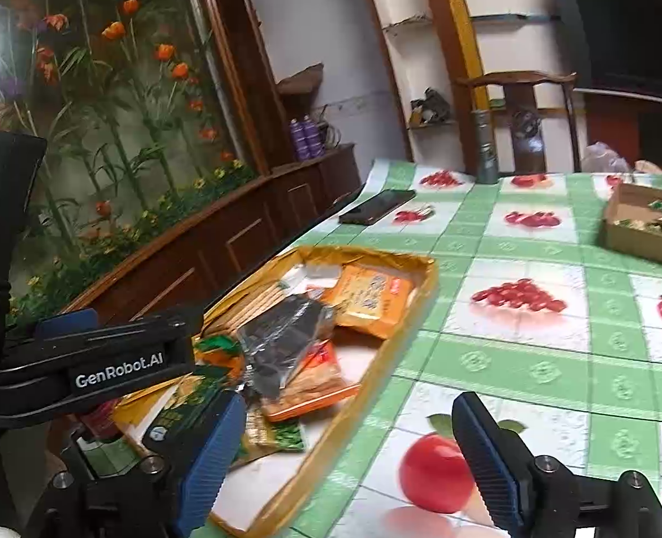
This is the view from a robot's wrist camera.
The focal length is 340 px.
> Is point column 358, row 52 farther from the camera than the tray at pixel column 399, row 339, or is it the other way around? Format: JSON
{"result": "point column 358, row 52"}
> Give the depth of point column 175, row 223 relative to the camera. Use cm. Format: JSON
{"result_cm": 114.7}
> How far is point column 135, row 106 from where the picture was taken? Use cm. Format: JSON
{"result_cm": 99.9}
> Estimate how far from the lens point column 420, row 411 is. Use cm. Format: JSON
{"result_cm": 21.9}
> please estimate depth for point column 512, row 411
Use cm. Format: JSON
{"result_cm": 19.1}
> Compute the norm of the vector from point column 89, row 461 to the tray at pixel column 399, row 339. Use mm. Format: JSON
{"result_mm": 321}
